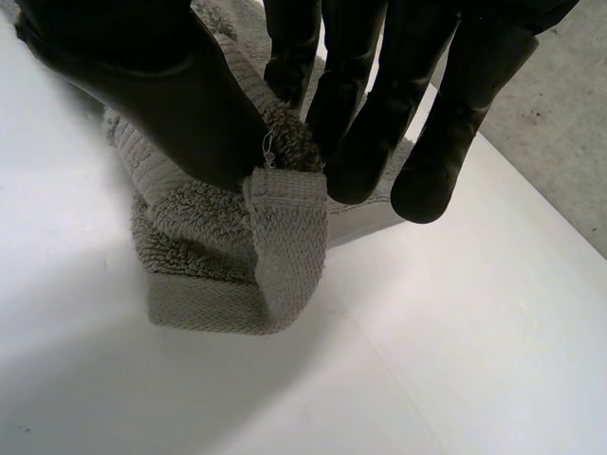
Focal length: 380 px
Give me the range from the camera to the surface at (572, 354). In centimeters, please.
~30.5 centimeters
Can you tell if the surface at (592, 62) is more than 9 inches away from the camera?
Yes
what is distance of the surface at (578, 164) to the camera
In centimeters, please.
~56.2 centimeters
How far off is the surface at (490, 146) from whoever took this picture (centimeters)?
~61.7 centimeters
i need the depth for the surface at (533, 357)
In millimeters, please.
~272 millimeters
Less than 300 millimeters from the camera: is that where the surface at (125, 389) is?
Yes
